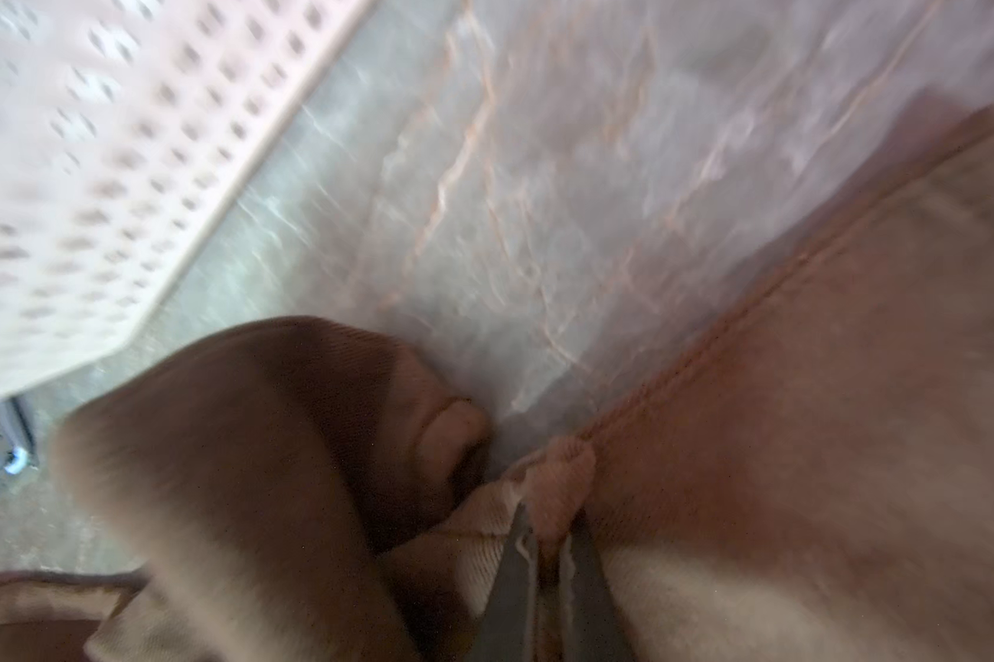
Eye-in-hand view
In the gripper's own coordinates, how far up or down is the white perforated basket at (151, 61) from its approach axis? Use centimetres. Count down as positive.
-9.2
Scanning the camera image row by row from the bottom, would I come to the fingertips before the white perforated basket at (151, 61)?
yes
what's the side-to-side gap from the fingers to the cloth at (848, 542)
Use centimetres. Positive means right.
7.1
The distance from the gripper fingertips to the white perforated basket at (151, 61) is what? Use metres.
0.130
